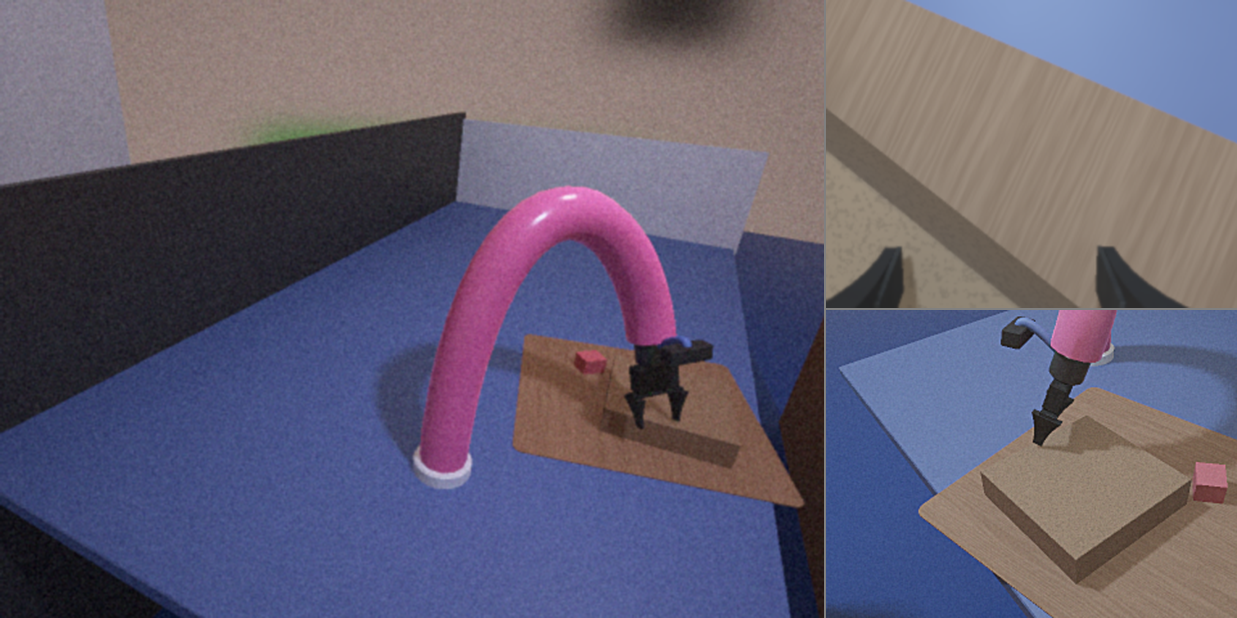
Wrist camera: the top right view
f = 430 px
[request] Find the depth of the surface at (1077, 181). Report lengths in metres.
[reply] 0.192 metres
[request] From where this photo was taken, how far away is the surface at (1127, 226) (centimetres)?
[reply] 19.1 centimetres
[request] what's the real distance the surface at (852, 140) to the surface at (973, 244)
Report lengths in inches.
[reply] 2.7 inches
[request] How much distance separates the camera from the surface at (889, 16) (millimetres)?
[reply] 197 millimetres
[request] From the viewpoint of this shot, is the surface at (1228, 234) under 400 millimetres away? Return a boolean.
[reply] True
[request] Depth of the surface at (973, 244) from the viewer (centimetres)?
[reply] 17.0 centimetres
